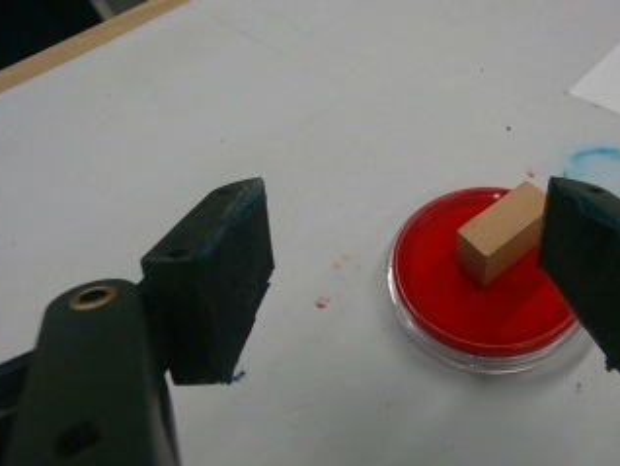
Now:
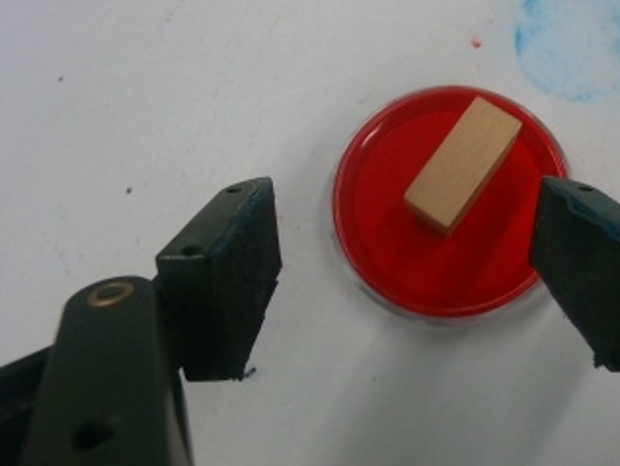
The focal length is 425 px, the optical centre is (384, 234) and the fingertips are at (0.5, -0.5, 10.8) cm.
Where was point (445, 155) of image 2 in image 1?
[494, 211]
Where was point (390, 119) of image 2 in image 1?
[454, 200]
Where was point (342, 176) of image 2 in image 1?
[406, 231]
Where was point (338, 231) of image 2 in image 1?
[394, 265]
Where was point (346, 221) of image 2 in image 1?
[402, 263]
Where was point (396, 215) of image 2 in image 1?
[444, 265]
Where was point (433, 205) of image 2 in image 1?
[478, 240]
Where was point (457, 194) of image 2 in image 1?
[499, 236]
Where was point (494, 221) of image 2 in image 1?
[527, 283]
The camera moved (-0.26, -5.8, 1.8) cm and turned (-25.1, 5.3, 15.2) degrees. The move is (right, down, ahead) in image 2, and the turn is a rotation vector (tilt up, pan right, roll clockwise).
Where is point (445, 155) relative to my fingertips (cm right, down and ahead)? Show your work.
Match in image 1: (494, 211)
Lens distortion: small
Without the rotation = (494, 211) rotated by (25.1, -5.3, -15.2) degrees = (428, -17)
Disparity in y = -17 - 155 = -172 px
Pixels from centre = -17 - 234 = -251 px
Depth = (focal length * move down - pixels from centre * move ahead) / disparity = (425 * (-5.8) - (-251) * 1.8) / (-172) = (-2465 - (-451.8)) / (-172) = -2013.2 / (-172) = 11.7 cm
Right of the camera = (x - centre x) * depth / focal length = (445 - 384) * 11.7 / 425 = 1.7 cm
Down from the camera = (y - centre y) * depth / focal length = (155 - 234) * 11.7 / 425 = -2.2 cm
Offset = (right, down, depth) - fingertips = (1.7, -2.2, 11.7) - (0.5, -0.5, 10.8) = (1.2, -1.7, 0.9) cm
If I closed now, would that point be between the fingertips? maybe
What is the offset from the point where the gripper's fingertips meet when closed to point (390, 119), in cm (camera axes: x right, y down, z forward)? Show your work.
Match in image 1: (454, 200)
Lens distortion: small
Without the rotation = (454, 200) rotated by (25.1, -5.3, -15.2) degrees = (381, -20)
Disparity in y = -20 - 119 = -139 px
Pixels from centre = -20 - 234 = -254 px
Depth = (focal length * move down - pixels from centre * move ahead) / disparity = (425 * (-5.8) - (-254) * 1.8) / (-139) = (-2465 - (-457.2)) / (-139) = -2007.8 / (-139) = 14.4 cm
Right of the camera = (x - centre x) * depth / focal length = (390 - 384) * 14.4 / 425 = 0.2 cm
Down from the camera = (y - centre y) * depth / focal length = (119 - 234) * 14.4 / 425 = -3.9 cm
Offset = (right, down, depth) - fingertips = (0.2, -3.9, 14.4) - (0.5, -0.5, 10.8) = (-0.3, -3.4, 3.6) cm
If I closed now, would that point be between the fingertips? no
